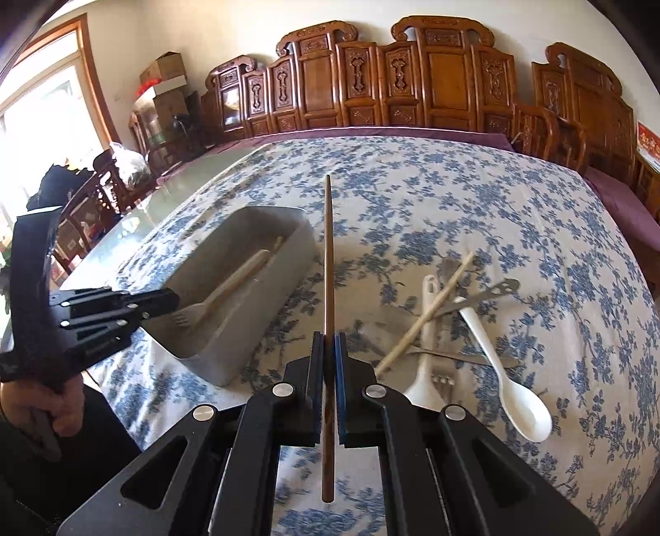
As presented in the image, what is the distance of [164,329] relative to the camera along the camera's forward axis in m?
0.24

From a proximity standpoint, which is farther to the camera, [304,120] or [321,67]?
[304,120]

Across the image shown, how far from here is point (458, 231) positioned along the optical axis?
0.29 meters

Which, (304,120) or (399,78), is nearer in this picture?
(399,78)

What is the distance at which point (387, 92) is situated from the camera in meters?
1.00

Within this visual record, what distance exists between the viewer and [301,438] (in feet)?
0.22

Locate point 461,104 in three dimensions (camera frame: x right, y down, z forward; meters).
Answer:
(0.627, -0.819, 0.866)

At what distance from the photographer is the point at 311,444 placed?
66 millimetres

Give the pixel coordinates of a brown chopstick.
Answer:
(329, 256)

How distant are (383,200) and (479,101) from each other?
3.432ft

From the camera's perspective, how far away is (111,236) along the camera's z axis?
0.57 metres

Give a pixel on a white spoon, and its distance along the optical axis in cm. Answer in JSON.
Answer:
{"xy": [524, 407], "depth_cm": 13.3}

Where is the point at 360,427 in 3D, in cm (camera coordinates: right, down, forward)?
(1.0, 4.5, 6.8)

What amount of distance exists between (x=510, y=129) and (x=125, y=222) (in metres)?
1.61

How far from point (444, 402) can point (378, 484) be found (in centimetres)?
7.9

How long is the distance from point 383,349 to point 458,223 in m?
0.21

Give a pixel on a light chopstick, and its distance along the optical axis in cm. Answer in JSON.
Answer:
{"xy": [425, 313], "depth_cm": 21.6}

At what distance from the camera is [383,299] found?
0.798ft

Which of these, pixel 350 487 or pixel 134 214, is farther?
pixel 134 214

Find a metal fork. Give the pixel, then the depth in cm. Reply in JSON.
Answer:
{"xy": [446, 377], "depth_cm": 17.6}

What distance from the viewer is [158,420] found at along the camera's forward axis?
181mm
